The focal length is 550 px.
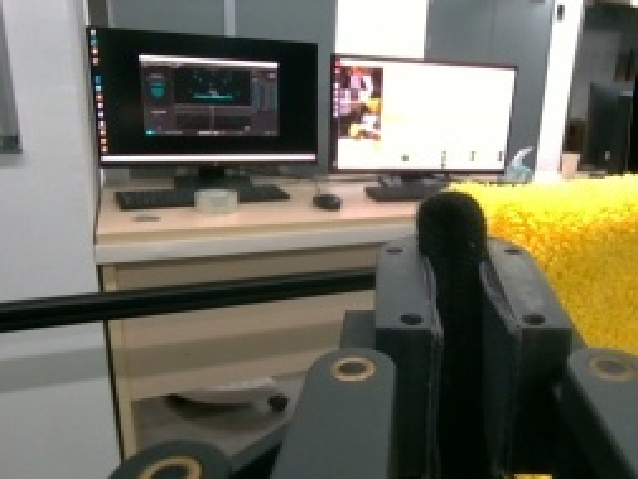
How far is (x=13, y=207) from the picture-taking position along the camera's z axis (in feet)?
3.695

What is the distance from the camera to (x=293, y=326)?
142.7 cm

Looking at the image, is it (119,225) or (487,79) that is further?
(487,79)

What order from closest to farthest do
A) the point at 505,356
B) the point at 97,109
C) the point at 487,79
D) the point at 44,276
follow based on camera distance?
the point at 505,356, the point at 44,276, the point at 97,109, the point at 487,79

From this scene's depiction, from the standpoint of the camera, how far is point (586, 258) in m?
0.111

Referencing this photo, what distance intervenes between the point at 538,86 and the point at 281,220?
4.222m

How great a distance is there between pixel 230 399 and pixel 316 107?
3.129ft

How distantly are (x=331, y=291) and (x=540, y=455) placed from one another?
0.970 meters

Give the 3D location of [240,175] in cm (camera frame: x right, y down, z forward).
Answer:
(-23.5, -19.9, 175.1)

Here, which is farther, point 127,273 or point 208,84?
point 208,84

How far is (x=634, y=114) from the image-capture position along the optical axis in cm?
125.3

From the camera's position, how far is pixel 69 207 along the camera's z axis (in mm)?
1156

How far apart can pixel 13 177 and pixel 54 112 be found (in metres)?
0.145

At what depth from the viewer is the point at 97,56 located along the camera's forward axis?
1487 millimetres

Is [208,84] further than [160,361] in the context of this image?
Yes

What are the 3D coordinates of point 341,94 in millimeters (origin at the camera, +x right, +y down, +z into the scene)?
(72, -432, 1648)

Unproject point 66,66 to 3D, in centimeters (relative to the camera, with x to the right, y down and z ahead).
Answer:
(-46.2, -32.0, 109.2)

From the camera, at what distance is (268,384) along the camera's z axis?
1823 mm

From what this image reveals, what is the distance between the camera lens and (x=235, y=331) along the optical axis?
1.384 meters

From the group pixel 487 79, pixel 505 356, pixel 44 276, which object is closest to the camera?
pixel 505 356

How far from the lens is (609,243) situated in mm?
111

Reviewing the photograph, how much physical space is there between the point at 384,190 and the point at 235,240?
1.805 ft

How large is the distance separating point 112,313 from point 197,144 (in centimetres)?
77.5
